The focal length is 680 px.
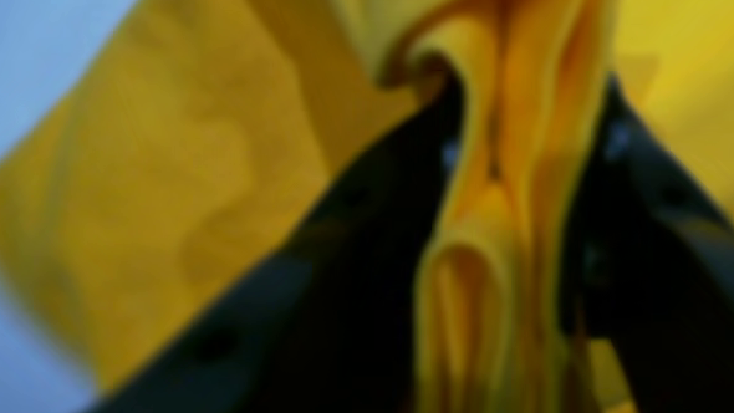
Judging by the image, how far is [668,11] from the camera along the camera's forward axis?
18.1 centimetres

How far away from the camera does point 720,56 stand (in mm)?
178

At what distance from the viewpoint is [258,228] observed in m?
0.168

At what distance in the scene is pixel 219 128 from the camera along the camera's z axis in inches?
7.00

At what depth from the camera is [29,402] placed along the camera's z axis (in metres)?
0.190

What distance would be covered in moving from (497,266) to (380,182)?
0.064ft

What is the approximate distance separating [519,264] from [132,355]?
10.8 centimetres

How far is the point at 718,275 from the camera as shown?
66 millimetres

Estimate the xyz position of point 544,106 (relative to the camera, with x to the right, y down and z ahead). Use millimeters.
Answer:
(26, -14, 95)

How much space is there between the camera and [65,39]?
0.194 m

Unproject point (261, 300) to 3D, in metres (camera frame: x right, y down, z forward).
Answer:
(-0.010, 0.010, 0.077)

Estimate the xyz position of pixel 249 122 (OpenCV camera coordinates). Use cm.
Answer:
(-2.8, -2.2, 17.9)

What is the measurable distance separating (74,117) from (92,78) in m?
0.011

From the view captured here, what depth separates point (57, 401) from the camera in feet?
0.619

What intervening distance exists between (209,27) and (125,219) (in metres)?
0.054

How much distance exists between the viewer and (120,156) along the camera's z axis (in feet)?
0.578
